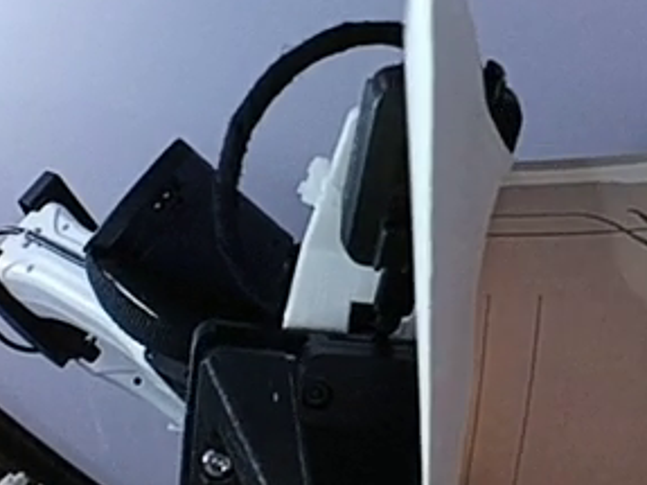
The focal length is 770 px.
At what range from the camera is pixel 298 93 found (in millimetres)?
753

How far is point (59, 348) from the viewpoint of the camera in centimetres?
52.4

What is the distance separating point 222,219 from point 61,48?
517 mm

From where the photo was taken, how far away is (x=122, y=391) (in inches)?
31.76

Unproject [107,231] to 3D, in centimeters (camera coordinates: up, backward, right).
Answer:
(0.3, -26.6, -7.6)

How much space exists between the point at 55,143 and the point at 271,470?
2.062 ft

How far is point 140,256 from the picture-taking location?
0.27 metres

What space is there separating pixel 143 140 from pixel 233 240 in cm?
50.2

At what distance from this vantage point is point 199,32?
2.368ft

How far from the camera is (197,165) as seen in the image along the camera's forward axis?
0.28 m

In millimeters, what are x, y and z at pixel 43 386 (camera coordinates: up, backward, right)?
(-159, -789, -300)

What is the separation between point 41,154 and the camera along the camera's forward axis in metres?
0.73

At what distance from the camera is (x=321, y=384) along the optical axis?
0.616 feet

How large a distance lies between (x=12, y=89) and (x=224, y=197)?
0.53 meters

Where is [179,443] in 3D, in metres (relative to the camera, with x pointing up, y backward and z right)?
(-0.223, -0.833, -0.161)

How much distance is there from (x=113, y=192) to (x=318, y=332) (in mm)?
585

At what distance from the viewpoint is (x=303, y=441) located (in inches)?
6.97

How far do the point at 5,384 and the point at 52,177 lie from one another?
37.5cm
